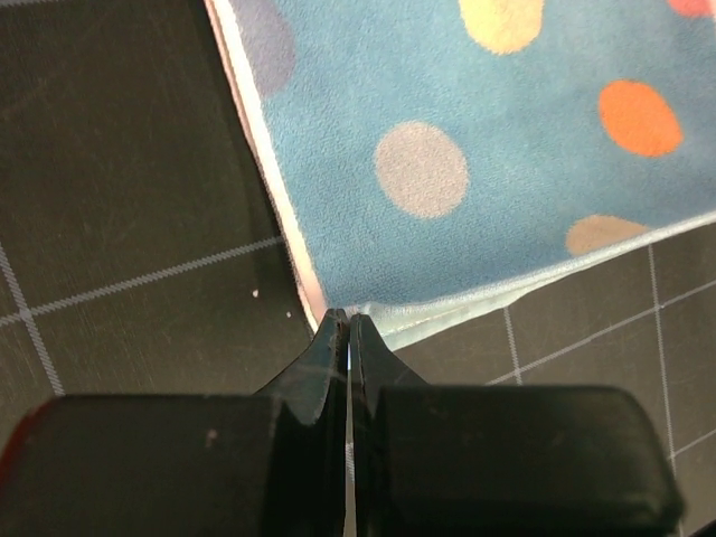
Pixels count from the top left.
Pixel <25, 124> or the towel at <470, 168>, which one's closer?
Pixel <25, 124>.
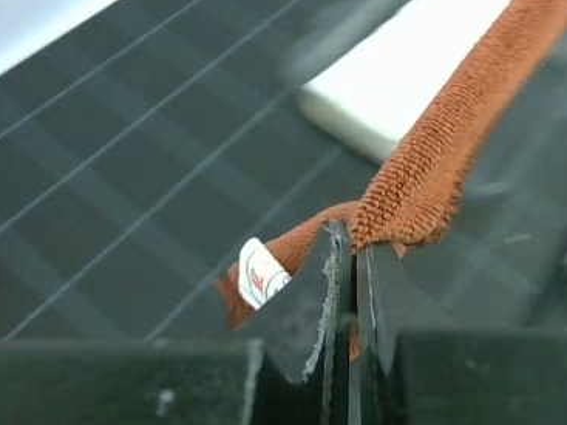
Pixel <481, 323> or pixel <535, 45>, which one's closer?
Pixel <535, 45>.
